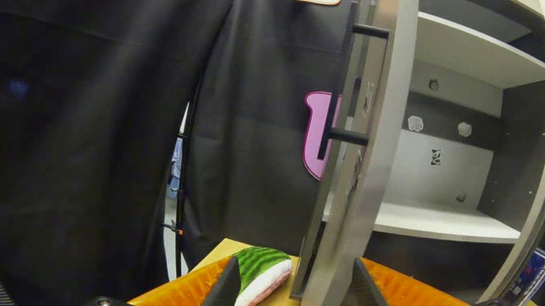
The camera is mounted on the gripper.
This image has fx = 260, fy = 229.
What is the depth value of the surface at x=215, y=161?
72 cm.
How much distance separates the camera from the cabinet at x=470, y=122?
56 cm.
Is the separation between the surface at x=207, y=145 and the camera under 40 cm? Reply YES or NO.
NO.
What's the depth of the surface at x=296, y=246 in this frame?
74 cm.
